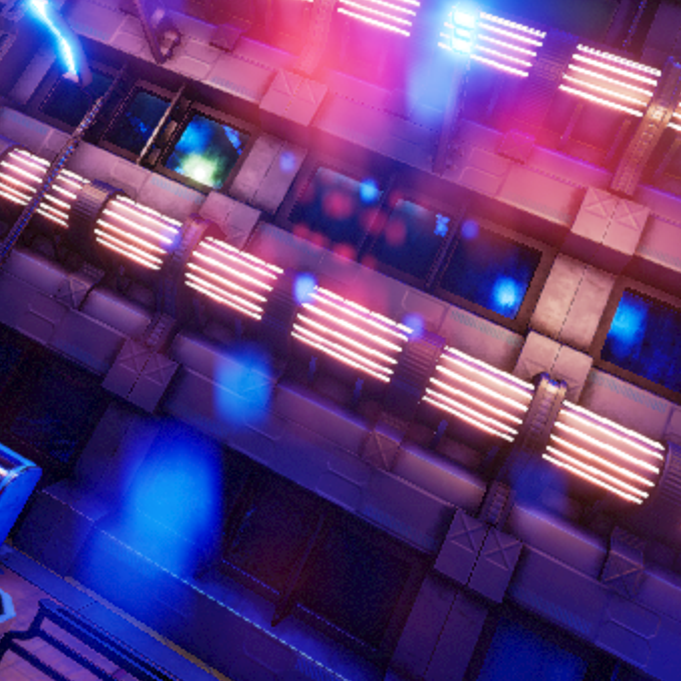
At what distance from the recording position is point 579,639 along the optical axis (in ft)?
27.6

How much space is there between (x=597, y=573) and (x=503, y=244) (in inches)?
177

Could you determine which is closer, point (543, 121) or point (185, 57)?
point (543, 121)

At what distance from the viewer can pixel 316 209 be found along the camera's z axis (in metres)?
10.1

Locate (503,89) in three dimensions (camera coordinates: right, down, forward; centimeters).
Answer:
(241, -373, 901)

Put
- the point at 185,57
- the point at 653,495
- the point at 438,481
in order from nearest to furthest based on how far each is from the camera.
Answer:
the point at 653,495 → the point at 438,481 → the point at 185,57

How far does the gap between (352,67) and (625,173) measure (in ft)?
14.6

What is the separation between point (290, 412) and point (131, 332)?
2604mm

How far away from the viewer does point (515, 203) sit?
904 centimetres

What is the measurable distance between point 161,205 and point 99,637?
245 inches

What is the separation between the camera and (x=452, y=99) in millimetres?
7676

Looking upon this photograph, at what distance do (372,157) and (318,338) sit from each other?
3.12 m

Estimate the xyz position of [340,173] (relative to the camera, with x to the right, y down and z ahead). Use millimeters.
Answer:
(-3, -2745, 10140)

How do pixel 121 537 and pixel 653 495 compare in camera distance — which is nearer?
pixel 653 495

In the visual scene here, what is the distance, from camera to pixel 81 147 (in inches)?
391

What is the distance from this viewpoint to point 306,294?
27.3ft

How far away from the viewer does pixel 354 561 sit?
934 centimetres

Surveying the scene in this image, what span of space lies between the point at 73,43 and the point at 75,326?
158 inches

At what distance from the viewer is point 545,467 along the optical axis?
26.9 ft

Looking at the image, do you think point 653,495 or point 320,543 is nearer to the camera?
point 653,495

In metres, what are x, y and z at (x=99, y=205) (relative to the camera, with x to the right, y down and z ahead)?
(-3.34, -1.90, 8.71)

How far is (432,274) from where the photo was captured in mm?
9174

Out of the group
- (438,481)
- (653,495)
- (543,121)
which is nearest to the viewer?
(653,495)
